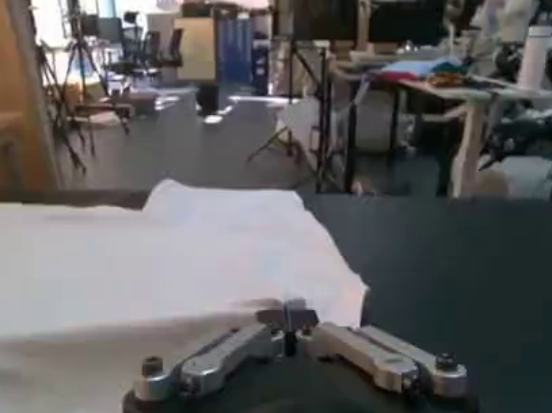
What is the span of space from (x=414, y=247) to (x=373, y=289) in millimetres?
98

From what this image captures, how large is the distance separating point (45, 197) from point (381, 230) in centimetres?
45.4

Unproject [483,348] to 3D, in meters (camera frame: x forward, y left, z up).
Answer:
(0.316, -0.147, -0.101)

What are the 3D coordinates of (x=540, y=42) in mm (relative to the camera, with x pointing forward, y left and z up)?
(1381, -819, 508)

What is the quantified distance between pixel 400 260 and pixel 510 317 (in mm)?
110

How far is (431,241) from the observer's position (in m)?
0.47

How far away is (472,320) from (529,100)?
1.40 metres

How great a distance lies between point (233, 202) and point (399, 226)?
20.0 centimetres

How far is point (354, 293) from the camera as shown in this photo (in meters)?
0.37

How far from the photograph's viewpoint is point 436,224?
510mm

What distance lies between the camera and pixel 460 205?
562 mm

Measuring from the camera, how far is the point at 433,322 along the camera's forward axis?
1.125 feet

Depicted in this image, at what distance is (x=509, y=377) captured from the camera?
29.1 cm

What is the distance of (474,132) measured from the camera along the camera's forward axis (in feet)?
5.15

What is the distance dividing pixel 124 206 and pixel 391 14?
303.4 centimetres

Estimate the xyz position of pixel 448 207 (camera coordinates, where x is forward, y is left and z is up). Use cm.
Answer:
(55.2, -21.3, -0.2)

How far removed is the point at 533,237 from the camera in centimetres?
47.7

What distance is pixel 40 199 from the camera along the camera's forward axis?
1.970 feet
